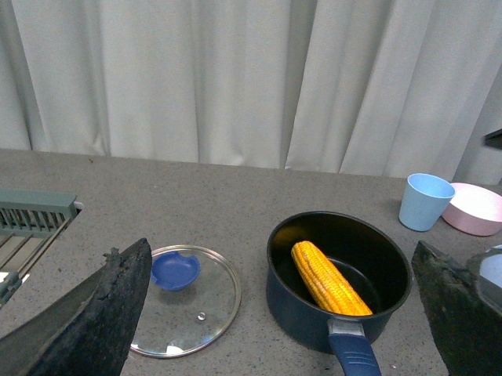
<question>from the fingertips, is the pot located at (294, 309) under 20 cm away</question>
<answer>No.</answer>
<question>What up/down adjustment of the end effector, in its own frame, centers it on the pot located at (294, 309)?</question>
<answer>Down 20.8 cm.</answer>
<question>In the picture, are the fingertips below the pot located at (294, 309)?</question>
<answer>No.</answer>
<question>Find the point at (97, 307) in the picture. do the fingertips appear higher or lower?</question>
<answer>Higher.</answer>
